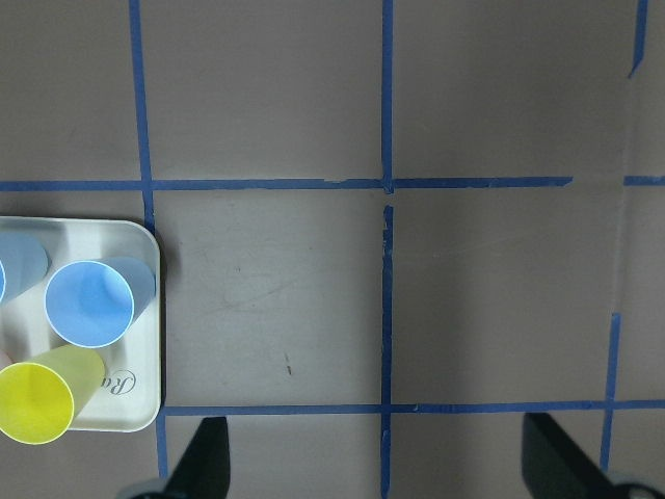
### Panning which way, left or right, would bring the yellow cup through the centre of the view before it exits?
left

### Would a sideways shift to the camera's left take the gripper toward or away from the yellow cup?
toward

